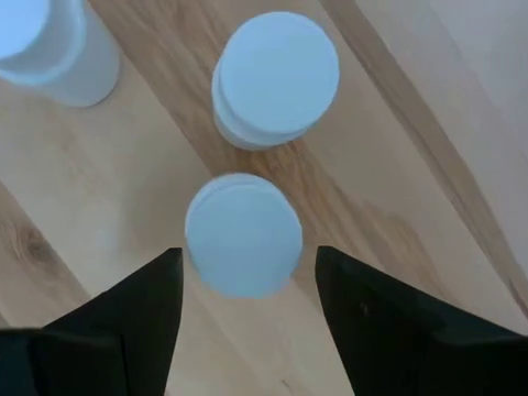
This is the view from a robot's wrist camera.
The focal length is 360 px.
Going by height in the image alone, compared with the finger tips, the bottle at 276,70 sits higher.
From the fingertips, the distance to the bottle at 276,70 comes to 57 mm.
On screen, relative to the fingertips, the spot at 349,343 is lower.
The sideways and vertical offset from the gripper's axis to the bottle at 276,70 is 6 mm right and 56 mm up.
